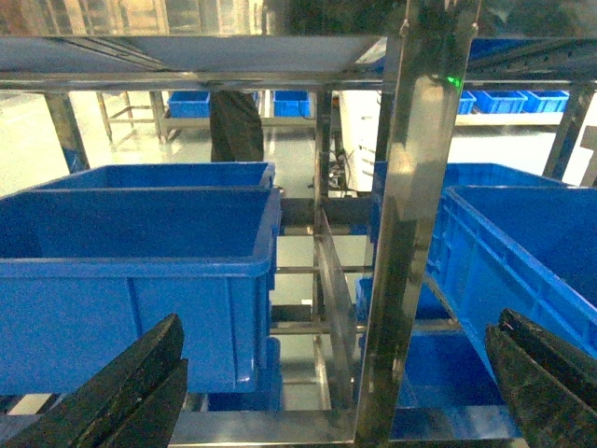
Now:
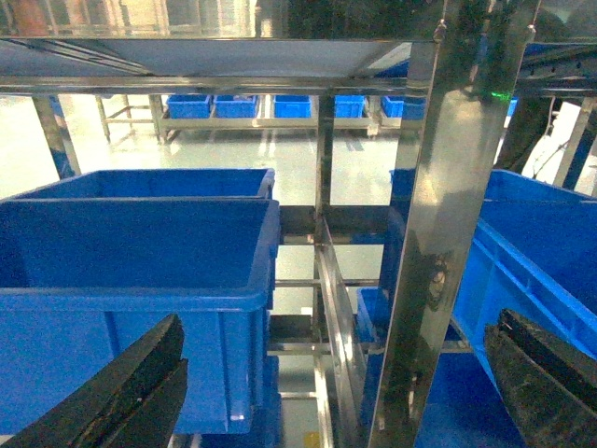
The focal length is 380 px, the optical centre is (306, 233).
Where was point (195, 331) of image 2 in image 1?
[206, 296]
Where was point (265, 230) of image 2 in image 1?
[267, 212]
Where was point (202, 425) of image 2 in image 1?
[212, 383]
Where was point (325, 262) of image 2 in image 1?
[323, 250]
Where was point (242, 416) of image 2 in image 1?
[247, 378]
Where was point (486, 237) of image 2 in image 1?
[468, 216]
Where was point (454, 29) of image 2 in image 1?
[416, 27]
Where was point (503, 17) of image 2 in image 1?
[453, 17]
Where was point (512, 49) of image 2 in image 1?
[461, 42]
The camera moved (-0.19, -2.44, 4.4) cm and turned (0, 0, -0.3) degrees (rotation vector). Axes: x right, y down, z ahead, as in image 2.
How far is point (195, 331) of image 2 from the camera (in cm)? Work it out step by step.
In image 1: (206, 296)
Lens distortion: small
Corrected for the turn = (206, 296) rotated by (0, 0, 0.3) degrees = (206, 295)
Parallax in y = 295 - 331 = -36 px
Pixels from centre = 295 - 233 = 62 px
Depth = (focal length * move down - pixels from centre * move ahead) / parallax = (380 * (-2.44) - 62 * 4.4) / (-36) = (-927.2 - 272.8) / (-36) = -1200 / (-36) = 33.3 cm
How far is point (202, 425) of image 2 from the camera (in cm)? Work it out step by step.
In image 1: (212, 383)
Lens distortion: small
Corrected for the turn = (212, 383) rotated by (0, 0, 0.3) degrees = (211, 383)
Parallax in y = 383 - 425 = -42 px
Pixels from centre = 383 - 233 = 150 px
Depth = (focal length * move down - pixels from centre * move ahead) / parallax = (380 * (-2.44) - 150 * 4.4) / (-42) = (-927.2 - 660) / (-42) = -1587.2 / (-42) = 37.8 cm
